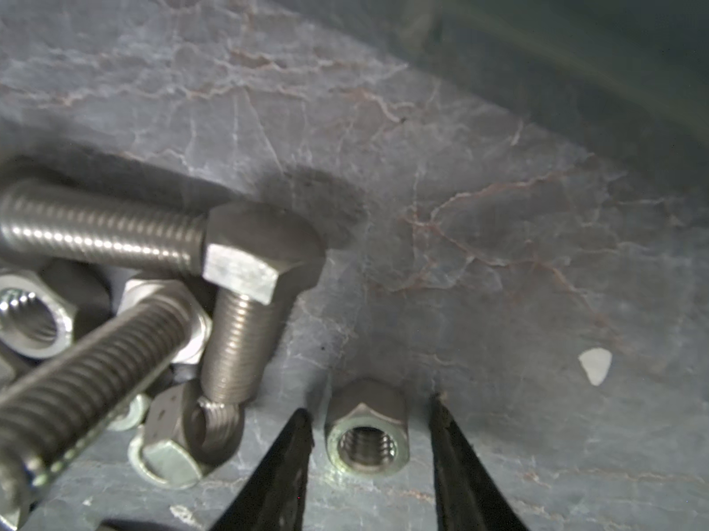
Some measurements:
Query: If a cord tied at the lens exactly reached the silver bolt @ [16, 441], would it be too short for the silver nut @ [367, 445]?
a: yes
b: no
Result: a: yes
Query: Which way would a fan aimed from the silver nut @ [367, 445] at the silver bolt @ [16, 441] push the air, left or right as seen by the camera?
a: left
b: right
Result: a: left
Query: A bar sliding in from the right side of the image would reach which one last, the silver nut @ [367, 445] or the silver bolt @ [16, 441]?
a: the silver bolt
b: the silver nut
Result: a: the silver bolt
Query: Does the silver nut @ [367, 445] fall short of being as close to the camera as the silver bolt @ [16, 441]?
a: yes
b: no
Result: a: yes
